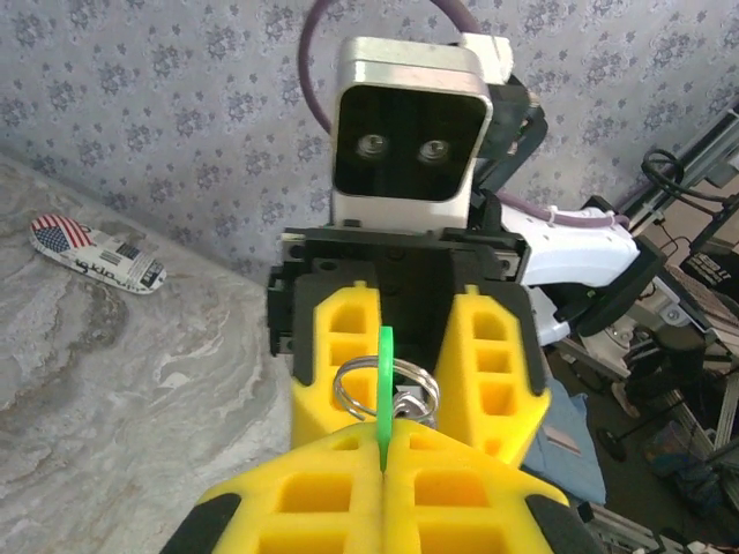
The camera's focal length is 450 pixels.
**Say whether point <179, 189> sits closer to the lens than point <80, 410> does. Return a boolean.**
False

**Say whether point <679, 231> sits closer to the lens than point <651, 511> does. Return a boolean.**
True

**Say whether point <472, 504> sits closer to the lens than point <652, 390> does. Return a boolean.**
True

